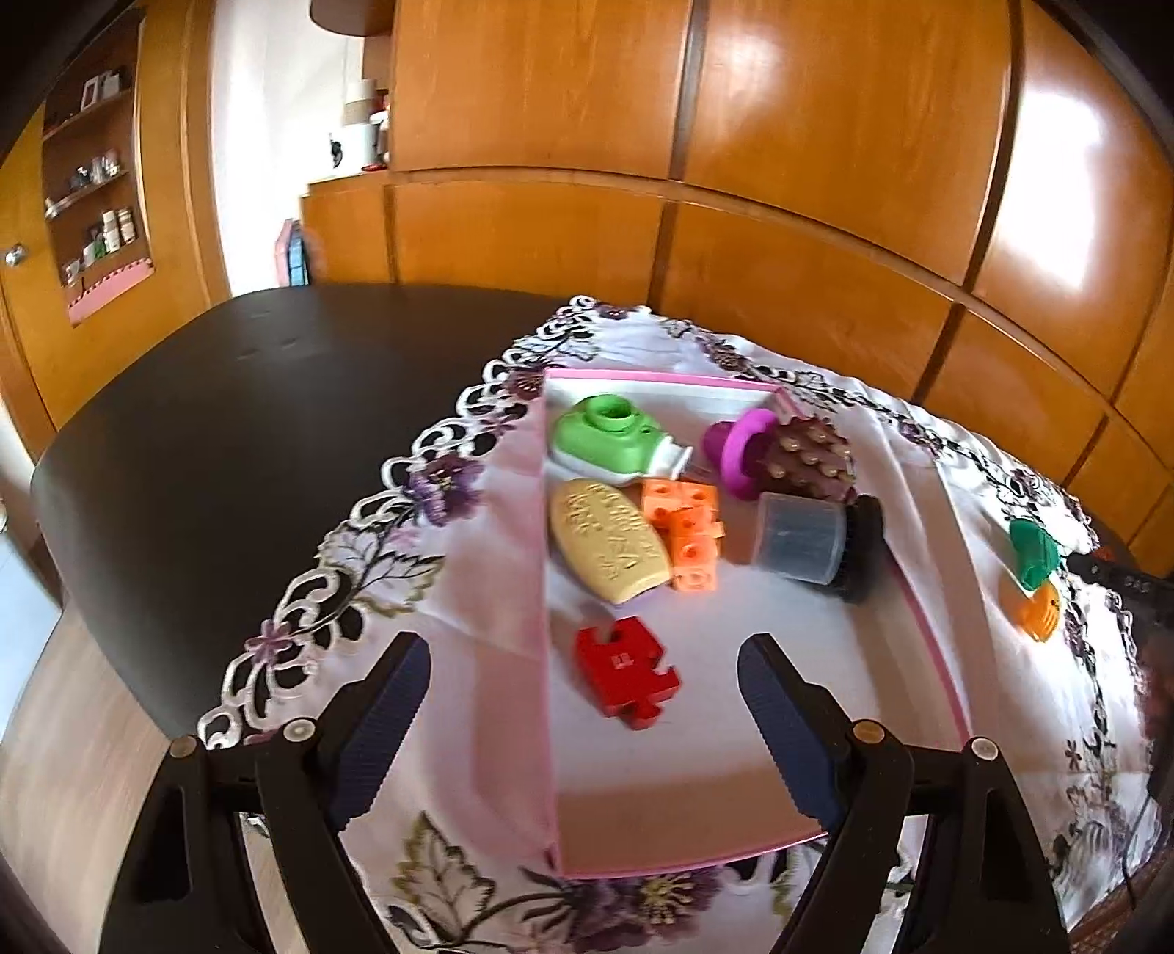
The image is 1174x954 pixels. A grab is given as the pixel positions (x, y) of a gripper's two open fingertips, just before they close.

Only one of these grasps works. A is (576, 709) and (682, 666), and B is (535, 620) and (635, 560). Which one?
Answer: A

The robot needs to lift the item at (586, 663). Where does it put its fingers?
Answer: [[572, 696], [673, 654]]

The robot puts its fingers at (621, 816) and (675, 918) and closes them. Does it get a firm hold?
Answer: Yes

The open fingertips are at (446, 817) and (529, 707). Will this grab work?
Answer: No

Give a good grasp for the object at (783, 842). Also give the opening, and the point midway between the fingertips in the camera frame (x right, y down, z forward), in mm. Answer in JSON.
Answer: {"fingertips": [[617, 912], [663, 825]], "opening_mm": 38, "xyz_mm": [20, 123, 119]}

